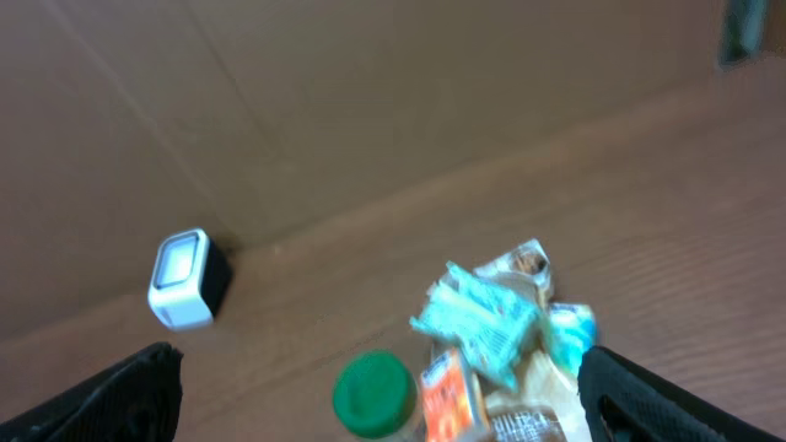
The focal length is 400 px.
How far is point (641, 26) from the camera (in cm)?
53.9
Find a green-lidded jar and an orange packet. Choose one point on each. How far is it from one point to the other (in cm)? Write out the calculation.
Green-lidded jar: at (377, 410), depth ~ 29.9 cm
Orange packet: at (451, 394), depth ~ 31.1 cm
Difference across the image ~ 5.8 cm
Depth difference = 31.1 - 29.9 = 1.2 cm
Distance = sqrt(difference across the image**2 + depth difference**2) = sqrt(5.8**2 + 1.2**2) = 5.9 cm
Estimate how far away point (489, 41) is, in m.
0.531
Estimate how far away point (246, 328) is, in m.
0.545
